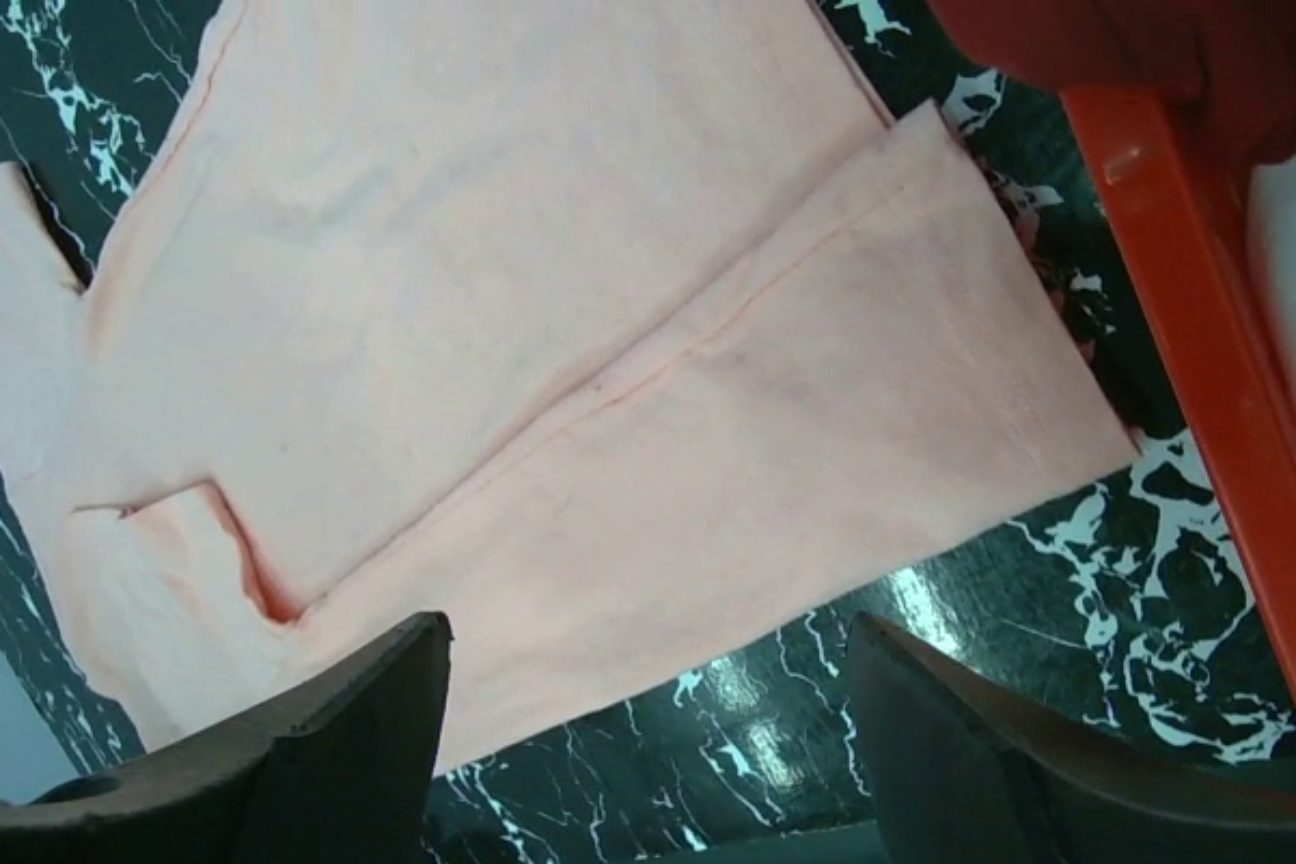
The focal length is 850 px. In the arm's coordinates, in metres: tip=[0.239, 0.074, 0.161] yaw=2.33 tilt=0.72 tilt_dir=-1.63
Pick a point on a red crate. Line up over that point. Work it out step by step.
Red crate: at (1208, 384)
Where the gripper would land: (882, 443)
Offset right in the picture ≈ 0.079 m
Offset up in the picture ≈ 0.037 m
Picture right, in the arm's axes = (cos(yaw), sin(yaw)) = (cos(2.33), sin(2.33)) = (-0.688, 0.725)
Picture up, in the arm's axes = (-sin(yaw), cos(yaw)) = (-0.725, -0.688)
Move = offset right · picture right + offset up · picture up = 0.079 · (-0.688, 0.725) + 0.037 · (-0.725, -0.688) = (-0.081, 0.032) m
Target = tip + move = (0.239, 0.074) + (-0.081, 0.032) = (0.158, 0.106) m
Length of the move = √((-0.081)² + 0.032²) = 0.087 m
Lined up before the move (within 0.02 m)? 0.087 ≥ 0.02, so no
